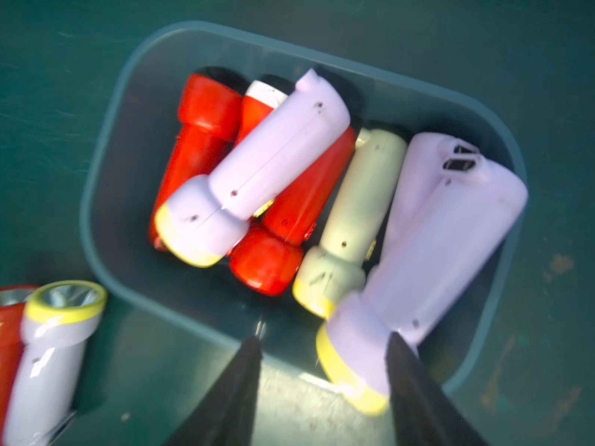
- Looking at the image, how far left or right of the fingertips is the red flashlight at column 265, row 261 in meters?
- Roughly 0.038 metres to the left for the red flashlight at column 265, row 261.
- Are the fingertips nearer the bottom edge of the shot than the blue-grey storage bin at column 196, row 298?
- Yes.
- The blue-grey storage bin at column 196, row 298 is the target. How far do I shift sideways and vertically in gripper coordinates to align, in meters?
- In the gripper's own frame, pointing the fingers straight at the blue-grey storage bin at column 196, row 298 calls for a shift of 0.084 metres to the left and 0.031 metres down.
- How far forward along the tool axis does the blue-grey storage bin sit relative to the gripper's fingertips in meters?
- Still 0.062 metres.
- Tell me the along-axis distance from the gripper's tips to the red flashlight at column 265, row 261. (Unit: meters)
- 0.073 metres along the approach axis.
